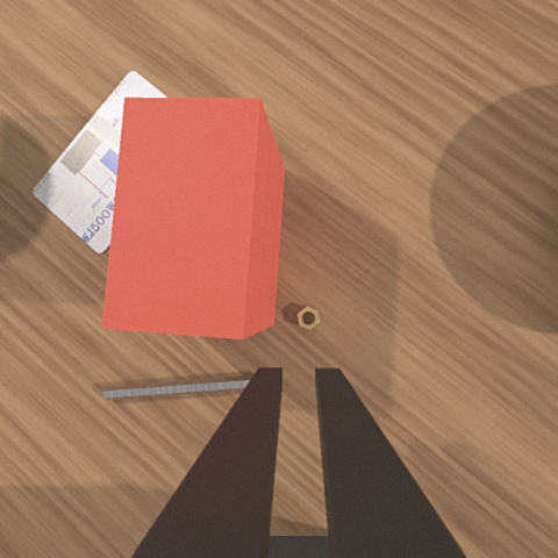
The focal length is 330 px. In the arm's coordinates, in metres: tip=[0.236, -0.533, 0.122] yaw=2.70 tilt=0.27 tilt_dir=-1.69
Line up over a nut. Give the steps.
Nut: pixel (305, 324)
Where the gripper would land: (309, 347)
Error right in the picture: about -0.002 m
Error up in the picture: about 0.012 m
Picture right, in the arm's axes = (cos(yaw), sin(yaw)) = (cos(2.70), sin(2.70)) = (-0.904, 0.427)
Picture up, in the arm's axes = (-sin(yaw), cos(yaw)) = (-0.427, -0.904)
Move = error right * picture right + error up * picture up = -0.002 * (-0.904, 0.427) + 0.012 * (-0.427, -0.904) = (-0.003, -0.012) m
Target = tip + move = (0.236, -0.533) + (-0.003, -0.012) = (0.233, -0.545) m
Length of the move = sqrt((-0.003)^2 + (-0.012)^2) = 0.012 m
Lined up to begin with (within 0.02 m)? 0.012 < 0.02, so yes
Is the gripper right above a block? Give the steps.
Block: pixel (195, 219)
Where the gripper would land: (309, 347)
Error right in the picture: about -0.034 m
Error up in the picture: about 0.050 m
Picture right, in the arm's axes = (cos(yaw), sin(yaw)) = (cos(2.70), sin(2.70)) = (-0.904, 0.427)
Picture up, in the arm's axes = (-sin(yaw), cos(yaw)) = (-0.427, -0.904)
Move = error right * picture right + error up * picture up = -0.034 * (-0.904, 0.427) + 0.050 * (-0.427, -0.904) = (0.009, -0.060) m
Target = tip + move = (0.236, -0.533) + (0.009, -0.060) = (0.245, -0.593) m
Length of the move = sqrt(0.009^2 + (-0.060)^2) = 0.061 m
Lined up (within 0.02 m)? 0.061 >= 0.02, so no
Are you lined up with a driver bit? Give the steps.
Driver bit: pixel (176, 387)
Where the gripper would land: (309, 347)
Error right in the picture: about -0.065 m
Error up in the picture: about -0.019 m
Picture right, in the arm's axes = (cos(yaw), sin(yaw)) = (cos(2.70), sin(2.70)) = (-0.904, 0.427)
Picture up, in the arm's axes = (-sin(yaw), cos(yaw)) = (-0.427, -0.904)
Move = error right * picture right + error up * picture up = -0.065 * (-0.904, 0.427) + (-0.019) * (-0.427, -0.904) = (0.067, -0.011) m
Target = tip + move = (0.236, -0.533) + (0.067, -0.011) = (0.303, -0.544) m
Length of the move = sqrt(0.067^2 + (-0.011)^2) = 0.068 m
Lined up (within 0.02 m)? 0.068 >= 0.02, so no
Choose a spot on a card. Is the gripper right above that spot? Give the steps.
Card: pixel (92, 169)
Where the gripper would land: (309, 347)
Error right in the picture: about -0.116 m
Error up in the picture: about 0.093 m
Picture right, in the arm's axes = (cos(yaw), sin(yaw)) = (cos(2.70), sin(2.70)) = (-0.904, 0.427)
Picture up, in the arm's axes = (-sin(yaw), cos(yaw)) = (-0.427, -0.904)
Move = error right * picture right + error up * picture up = -0.116 * (-0.904, 0.427) + 0.093 * (-0.427, -0.904) = (0.065, -0.134) m
Target = tip + move = (0.236, -0.533) + (0.065, -0.134) = (0.301, -0.667) m
Length of the move = sqrt(0.065^2 + (-0.134)^2) = 0.149 m
Lined up (within 0.02 m)? 0.149 >= 0.02, so no
